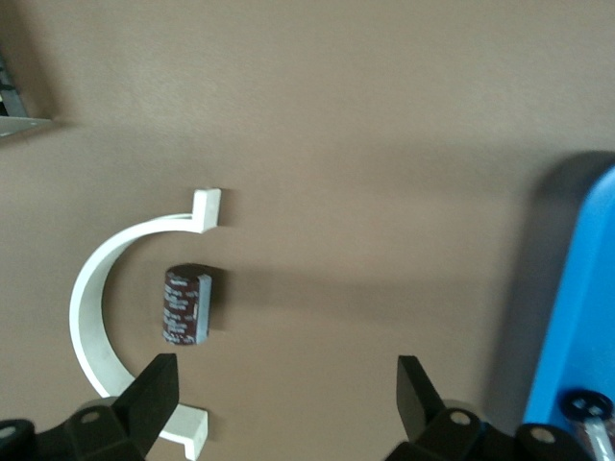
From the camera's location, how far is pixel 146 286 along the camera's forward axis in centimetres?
26.2

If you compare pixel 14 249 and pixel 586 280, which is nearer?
pixel 586 280

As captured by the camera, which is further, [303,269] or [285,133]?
[303,269]

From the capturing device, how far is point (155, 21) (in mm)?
216

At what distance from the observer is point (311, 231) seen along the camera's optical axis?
24.2 cm

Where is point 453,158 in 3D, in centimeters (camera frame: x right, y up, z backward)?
(8.6, 4.6, -22.4)

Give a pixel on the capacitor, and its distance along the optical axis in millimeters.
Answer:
[185, 303], 230 millimeters

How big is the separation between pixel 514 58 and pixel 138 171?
236 millimetres

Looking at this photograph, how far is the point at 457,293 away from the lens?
0.25 m

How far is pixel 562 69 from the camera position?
20.7 cm

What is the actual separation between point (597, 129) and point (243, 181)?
0.693 feet

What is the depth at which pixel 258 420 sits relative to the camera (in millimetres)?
284

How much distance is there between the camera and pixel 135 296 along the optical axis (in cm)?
26.4

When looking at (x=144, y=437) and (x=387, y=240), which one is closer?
(x=144, y=437)

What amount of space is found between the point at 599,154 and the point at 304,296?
19.9 cm

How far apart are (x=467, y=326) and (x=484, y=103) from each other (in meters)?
0.14

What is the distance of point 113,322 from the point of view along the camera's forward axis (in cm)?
27.1

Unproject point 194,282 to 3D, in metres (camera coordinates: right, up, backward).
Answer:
(-0.071, -0.030, -0.229)
